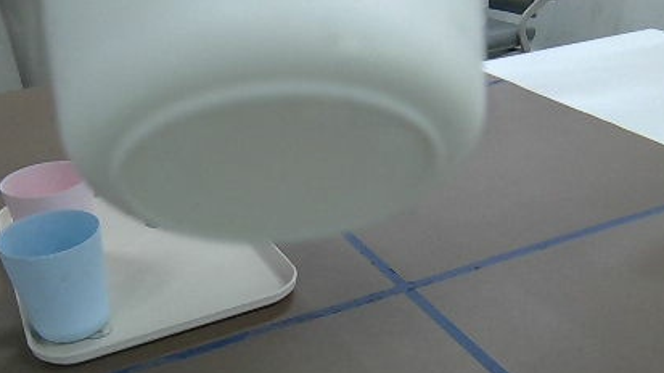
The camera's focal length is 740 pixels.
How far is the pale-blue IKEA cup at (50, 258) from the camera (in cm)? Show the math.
True size ≈ 10.4 cm
Opposite edges: (45, 213), (59, 341)
Size in the image = √((59 - 45)² + (341 - 213)²) = 129 px
Distance = focal length · true size / size in the image = 740 · 10.4 / 129 = 59.7 cm
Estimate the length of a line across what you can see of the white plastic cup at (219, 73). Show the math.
True size ≈ 10.7 cm
Opposite edges: (52, 73), (481, 73)
Size in the image = 481 - 52 = 429 px
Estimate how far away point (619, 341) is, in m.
0.538
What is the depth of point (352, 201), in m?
0.227
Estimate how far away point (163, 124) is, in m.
0.178
